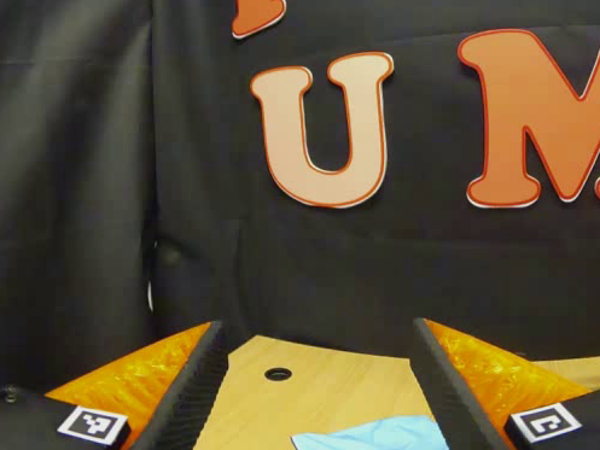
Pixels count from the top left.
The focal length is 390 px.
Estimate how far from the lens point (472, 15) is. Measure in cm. about 50.9 centimetres
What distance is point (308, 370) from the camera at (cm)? about 75.3 centimetres
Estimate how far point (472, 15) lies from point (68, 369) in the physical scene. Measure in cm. about 125.3 centimetres
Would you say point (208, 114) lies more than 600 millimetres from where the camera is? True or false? true
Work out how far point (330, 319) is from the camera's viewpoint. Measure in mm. about 837 millimetres
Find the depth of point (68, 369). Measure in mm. about 805 millimetres
